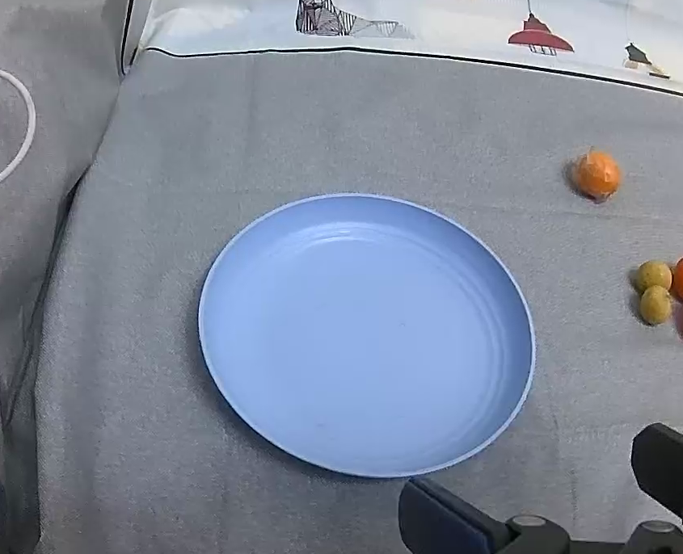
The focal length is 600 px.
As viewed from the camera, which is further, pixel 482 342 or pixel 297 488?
pixel 482 342

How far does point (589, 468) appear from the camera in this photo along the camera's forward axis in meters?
0.323

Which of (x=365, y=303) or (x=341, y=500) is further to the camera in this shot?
(x=365, y=303)

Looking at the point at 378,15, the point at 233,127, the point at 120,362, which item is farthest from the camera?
the point at 378,15

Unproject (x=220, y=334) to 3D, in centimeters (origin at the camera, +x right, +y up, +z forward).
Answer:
(-6.8, -3.3, 33.4)

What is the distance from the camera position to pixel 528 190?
470 mm

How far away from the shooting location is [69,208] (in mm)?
378

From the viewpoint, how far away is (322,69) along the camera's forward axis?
0.551 meters

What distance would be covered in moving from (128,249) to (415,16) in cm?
43.2

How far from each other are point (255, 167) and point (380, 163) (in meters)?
0.098

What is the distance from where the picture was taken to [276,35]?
59.0 cm

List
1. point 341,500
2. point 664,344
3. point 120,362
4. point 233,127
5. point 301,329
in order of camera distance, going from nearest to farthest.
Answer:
1. point 341,500
2. point 120,362
3. point 301,329
4. point 664,344
5. point 233,127

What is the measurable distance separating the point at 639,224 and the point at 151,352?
39.6cm

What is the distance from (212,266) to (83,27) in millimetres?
207

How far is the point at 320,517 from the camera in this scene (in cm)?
29.2

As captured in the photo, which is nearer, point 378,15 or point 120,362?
point 120,362

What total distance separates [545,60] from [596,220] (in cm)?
23.9

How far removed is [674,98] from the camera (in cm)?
59.4

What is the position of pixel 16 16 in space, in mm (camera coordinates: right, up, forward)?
(-199, 177, 323)

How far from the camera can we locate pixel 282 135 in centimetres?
48.3

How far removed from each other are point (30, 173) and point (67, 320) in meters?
0.088

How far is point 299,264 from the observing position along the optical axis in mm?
384

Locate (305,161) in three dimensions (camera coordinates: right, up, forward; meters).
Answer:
(-0.026, 0.091, 0.465)
